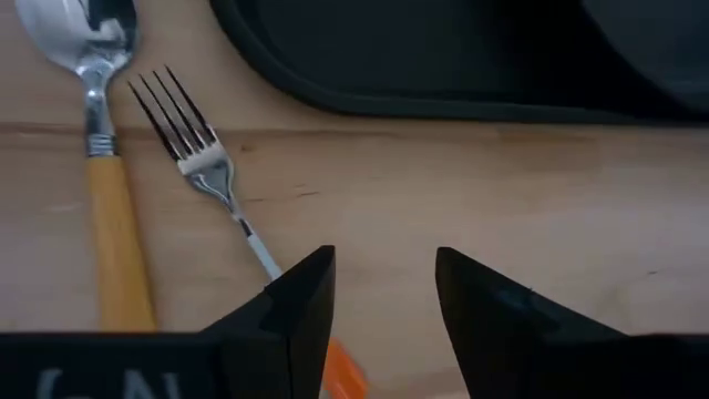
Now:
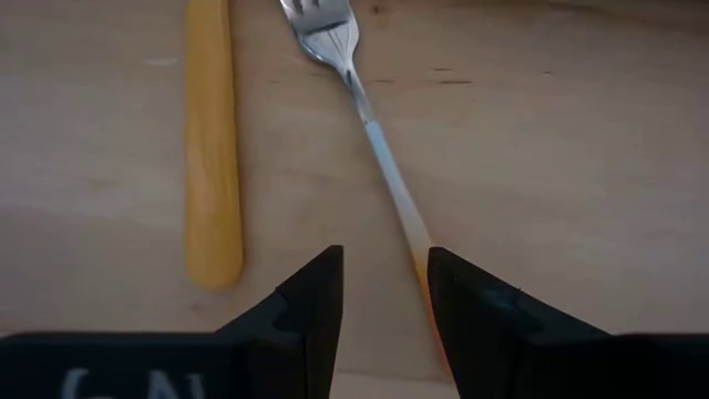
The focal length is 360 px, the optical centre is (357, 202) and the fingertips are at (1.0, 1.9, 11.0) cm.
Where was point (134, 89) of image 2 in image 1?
[39, 232]
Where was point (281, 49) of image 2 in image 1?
[171, 185]
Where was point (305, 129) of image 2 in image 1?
[198, 244]
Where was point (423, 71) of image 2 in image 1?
[288, 188]
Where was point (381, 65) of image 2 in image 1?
[254, 189]
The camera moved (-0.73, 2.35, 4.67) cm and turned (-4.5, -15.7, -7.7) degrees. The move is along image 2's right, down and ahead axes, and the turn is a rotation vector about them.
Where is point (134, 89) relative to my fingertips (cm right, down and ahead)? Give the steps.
In image 1: (39, 232)
Lens distortion: small
Corrected for the turn = (39, 232) rotated by (4.5, 15.7, 7.7) degrees = (184, 171)
Disparity in y = 171 - 89 = 82 px
Pixels from centre = 171 - 202 = -31 px
Depth = (focal length * move down - pixels from centre * move ahead) / disparity = (360 * 2.35 - (-31) * 4.67) / 82 = (846 - (-144.77)) / 82 = 990.77 / 82 = 12.1 cm
Right of the camera = (x - centre x) * depth / focal length = (134 - 357) * 12.1 / 360 = -7.5 cm
Down from the camera = (y - centre y) * depth / focal length = (89 - 202) * 12.1 / 360 = -3.8 cm
From the fingertips = (right, down, depth) - fingertips = (-7.5, -3.8, 12.1) - (1.0, 1.9, 11.0) = (-8.5, -5.7, 1.1) cm
If I closed now, would that point be between the fingertips? no
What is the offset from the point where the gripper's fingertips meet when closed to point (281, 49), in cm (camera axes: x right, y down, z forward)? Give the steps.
In image 1: (171, 185)
Lens distortion: small
Corrected for the turn = (171, 185) rotated by (4.5, 15.7, 7.7) degrees = (287, 143)
Disparity in y = 143 - 49 = 94 px
Pixels from centre = 143 - 202 = -59 px
Depth = (focal length * move down - pixels from centre * move ahead) / disparity = (360 * 2.35 - (-59) * 4.67) / 94 = (846 - (-275.53)) / 94 = 1121.53 / 94 = 11.9 cm
Right of the camera = (x - centre x) * depth / focal length = (281 - 357) * 11.9 / 360 = -2.5 cm
Down from the camera = (y - centre y) * depth / focal length = (49 - 202) * 11.9 / 360 = -5.1 cm
From the fingertips = (right, down, depth) - fingertips = (-2.5, -5.1, 11.9) - (1.0, 1.9, 11.0) = (-3.5, -7.0, 0.9) cm
If I closed now, would that point be between the fingertips? no
